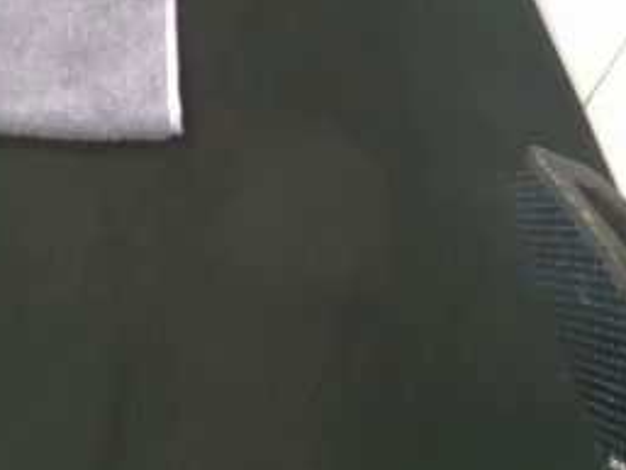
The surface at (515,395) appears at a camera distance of 13.7 inches.
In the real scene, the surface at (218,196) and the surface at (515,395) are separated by 6.1 inches, point to point.
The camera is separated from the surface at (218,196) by 15.0 inches.
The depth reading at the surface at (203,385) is 12.6 inches.
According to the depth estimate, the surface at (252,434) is 12.3 inches from the camera.
